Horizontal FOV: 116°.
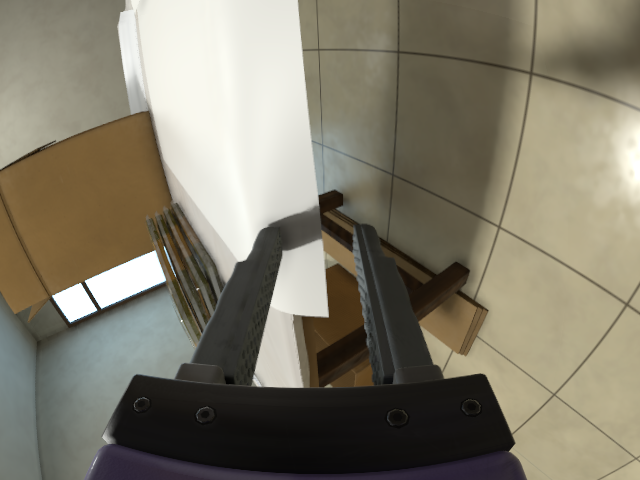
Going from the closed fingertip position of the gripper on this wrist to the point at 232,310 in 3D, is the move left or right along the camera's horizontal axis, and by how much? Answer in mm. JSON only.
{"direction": "left", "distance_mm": 28}

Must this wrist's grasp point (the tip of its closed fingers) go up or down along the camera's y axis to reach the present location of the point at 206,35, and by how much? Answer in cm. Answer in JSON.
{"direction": "up", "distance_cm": 11.4}

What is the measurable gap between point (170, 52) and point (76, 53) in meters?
2.963

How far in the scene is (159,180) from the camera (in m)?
0.575

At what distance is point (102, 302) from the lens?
306.3cm

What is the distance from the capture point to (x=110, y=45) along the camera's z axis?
79.20 inches

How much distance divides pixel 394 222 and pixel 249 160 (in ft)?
2.619

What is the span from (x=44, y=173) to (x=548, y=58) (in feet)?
3.046

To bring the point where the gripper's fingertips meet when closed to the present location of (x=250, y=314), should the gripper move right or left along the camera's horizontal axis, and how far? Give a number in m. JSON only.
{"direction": "left", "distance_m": 0.021}

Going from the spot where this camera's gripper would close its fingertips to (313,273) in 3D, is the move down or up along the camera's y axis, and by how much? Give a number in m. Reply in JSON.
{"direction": "down", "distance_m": 0.019}

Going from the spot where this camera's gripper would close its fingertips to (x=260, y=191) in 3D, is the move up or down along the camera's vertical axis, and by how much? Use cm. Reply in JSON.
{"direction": "up", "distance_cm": 2.4}

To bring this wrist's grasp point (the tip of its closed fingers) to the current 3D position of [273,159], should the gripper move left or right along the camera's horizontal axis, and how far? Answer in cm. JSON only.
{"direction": "left", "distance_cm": 2.0}

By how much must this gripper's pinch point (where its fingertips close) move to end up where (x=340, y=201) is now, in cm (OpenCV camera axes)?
(7.2, -13.2, 90.8)

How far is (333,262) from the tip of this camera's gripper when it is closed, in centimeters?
114.7

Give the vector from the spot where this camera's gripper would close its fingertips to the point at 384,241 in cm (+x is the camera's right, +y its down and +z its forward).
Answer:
(20.1, 0.5, 79.9)

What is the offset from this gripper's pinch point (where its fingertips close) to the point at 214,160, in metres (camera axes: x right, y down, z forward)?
(-0.074, -0.056, 0.044)

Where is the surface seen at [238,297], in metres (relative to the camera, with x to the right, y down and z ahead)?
(-0.028, 0.020, 0.106)

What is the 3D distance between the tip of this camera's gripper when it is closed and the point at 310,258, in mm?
13

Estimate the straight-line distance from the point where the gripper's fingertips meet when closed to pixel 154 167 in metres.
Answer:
0.530

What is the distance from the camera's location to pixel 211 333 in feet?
0.294
